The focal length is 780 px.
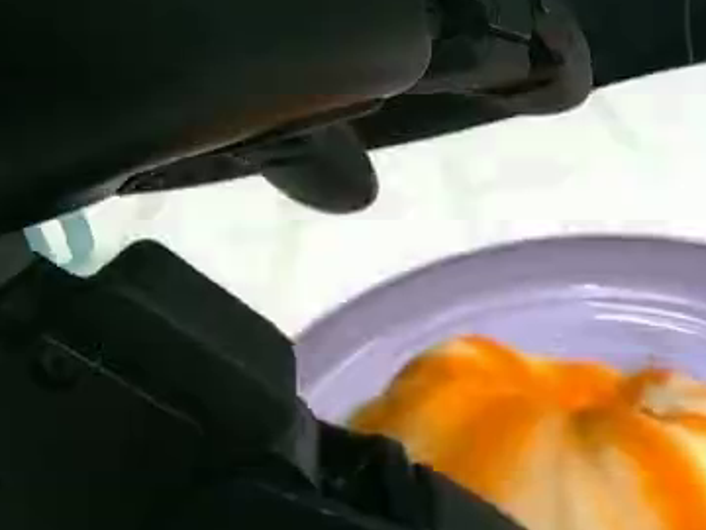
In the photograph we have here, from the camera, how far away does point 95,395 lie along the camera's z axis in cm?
8.8

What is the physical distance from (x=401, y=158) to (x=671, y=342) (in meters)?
0.249

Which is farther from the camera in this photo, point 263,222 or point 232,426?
point 263,222

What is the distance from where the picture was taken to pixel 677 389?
176 mm

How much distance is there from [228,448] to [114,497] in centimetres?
1.4

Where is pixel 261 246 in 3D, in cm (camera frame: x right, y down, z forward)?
(-4.5, -0.9, 39.7)

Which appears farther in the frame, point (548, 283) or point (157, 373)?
point (548, 283)

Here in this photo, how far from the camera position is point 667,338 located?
23.9cm

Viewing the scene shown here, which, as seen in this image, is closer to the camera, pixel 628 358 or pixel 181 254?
pixel 628 358

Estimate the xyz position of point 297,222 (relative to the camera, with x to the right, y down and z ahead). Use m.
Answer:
(-0.028, -0.022, 0.414)

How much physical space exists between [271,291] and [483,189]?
0.121 meters

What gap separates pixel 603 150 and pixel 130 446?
1.169 feet

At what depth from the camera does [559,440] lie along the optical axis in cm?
16.0

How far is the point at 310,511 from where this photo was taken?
0.094 meters

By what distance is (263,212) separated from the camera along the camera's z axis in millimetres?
435

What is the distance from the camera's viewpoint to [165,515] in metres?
0.093

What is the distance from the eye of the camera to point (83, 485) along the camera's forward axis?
0.090m
